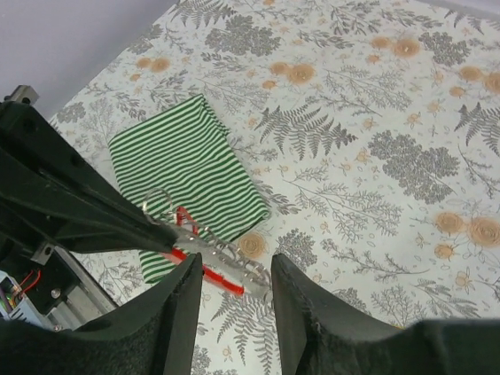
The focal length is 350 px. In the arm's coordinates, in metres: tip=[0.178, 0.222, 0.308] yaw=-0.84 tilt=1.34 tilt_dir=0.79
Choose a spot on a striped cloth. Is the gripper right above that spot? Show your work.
Striped cloth: at (177, 152)
Where the gripper would land: (300, 341)
Gap right in the image ≈ -0.172 m
Gap up in the image ≈ 0.290 m
Image right, in the arm's axes = (cos(yaw), sin(yaw)) = (cos(-0.84), sin(-0.84)) = (0.667, -0.745)
Image up, in the arm's axes = (-sin(yaw), cos(yaw)) = (0.745, 0.667)
Move = gap right × image right + gap up × image up = -0.172 × (0.667, -0.745) + 0.290 × (0.745, 0.667) = (0.101, 0.322) m
New position = tip + move = (0.178, 0.222) + (0.101, 0.322) = (0.279, 0.544) m
Distance to move = √(0.101² + 0.322²) = 0.337 m
Lined up (within 0.02 m)? 0.337 ≥ 0.02, so no
